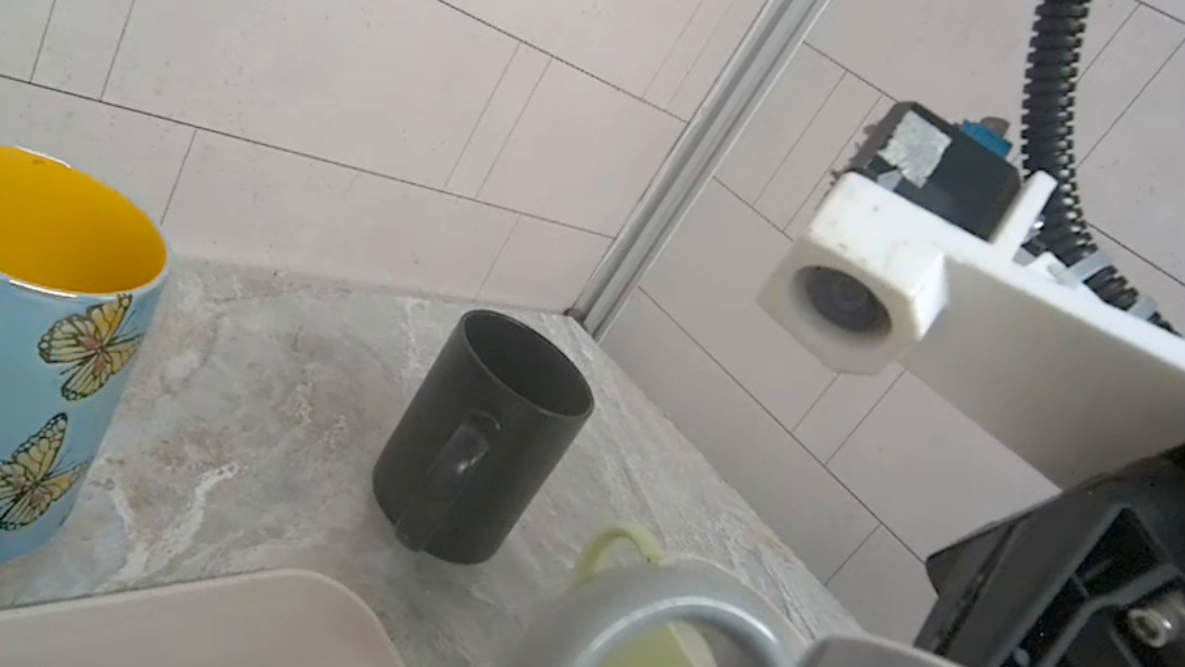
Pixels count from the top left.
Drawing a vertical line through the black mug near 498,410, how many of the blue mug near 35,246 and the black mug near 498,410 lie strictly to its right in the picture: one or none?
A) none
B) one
A
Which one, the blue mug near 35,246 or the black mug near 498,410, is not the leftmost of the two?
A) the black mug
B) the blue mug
A
